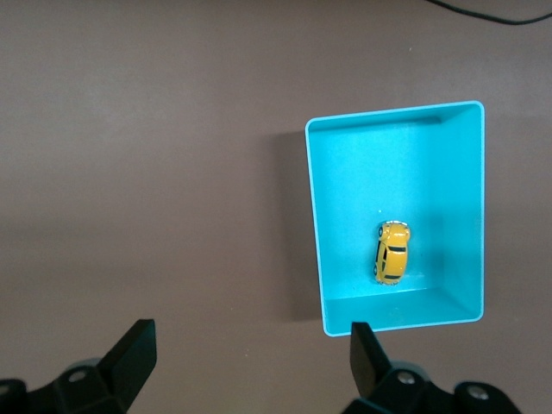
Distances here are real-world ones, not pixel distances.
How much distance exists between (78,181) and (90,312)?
0.239 m

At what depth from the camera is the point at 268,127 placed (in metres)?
0.547

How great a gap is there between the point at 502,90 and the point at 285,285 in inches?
19.06

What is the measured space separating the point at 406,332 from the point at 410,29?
519mm

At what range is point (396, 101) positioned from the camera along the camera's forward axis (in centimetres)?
54.0

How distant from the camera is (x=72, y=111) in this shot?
54.2cm

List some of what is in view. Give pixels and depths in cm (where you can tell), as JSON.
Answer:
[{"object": "bin", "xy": [318, 224]}, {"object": "car", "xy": [392, 251], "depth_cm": 55.0}]

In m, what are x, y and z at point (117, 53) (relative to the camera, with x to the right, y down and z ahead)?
(-0.255, -0.247, 0.526)

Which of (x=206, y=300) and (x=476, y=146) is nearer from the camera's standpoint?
(x=476, y=146)

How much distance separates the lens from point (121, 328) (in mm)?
607

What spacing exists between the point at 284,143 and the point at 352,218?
6.81 inches

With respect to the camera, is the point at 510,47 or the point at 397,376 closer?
the point at 397,376

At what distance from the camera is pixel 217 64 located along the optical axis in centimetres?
53.0

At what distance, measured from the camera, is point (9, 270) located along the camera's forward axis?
23.11 inches

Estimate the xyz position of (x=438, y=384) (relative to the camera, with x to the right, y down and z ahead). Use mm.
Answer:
(305, 334, 628)

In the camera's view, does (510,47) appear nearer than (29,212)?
Yes

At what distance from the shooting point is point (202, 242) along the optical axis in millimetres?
580

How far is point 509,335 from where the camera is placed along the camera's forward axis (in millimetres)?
611
